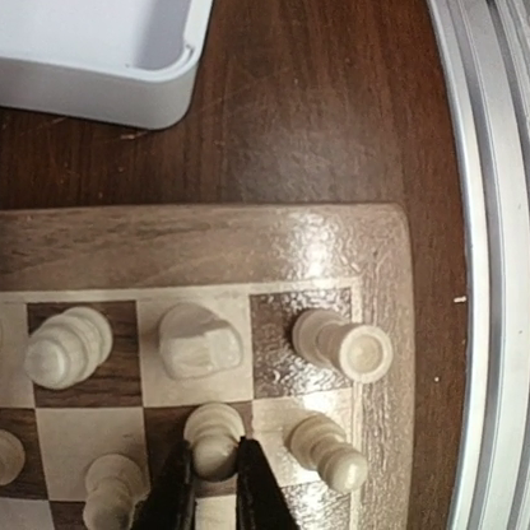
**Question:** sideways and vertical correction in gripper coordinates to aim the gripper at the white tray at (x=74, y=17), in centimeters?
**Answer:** It's 5.3 cm left and 10.3 cm up in the gripper's frame.

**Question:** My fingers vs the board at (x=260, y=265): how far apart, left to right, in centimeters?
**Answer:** Something like 1.2 cm right.

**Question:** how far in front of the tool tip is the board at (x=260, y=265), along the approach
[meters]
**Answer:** Approximately 0.041 m.

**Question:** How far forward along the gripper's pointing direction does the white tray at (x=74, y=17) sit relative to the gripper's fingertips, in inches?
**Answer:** It's 3.8 in.

